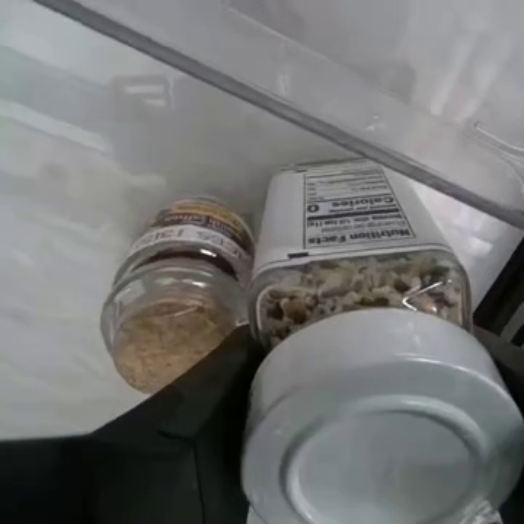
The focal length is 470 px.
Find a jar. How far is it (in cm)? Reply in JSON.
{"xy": [173, 312], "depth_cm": 11.6}
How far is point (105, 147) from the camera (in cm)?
14.7
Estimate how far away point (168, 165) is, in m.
0.15
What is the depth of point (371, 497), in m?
0.07
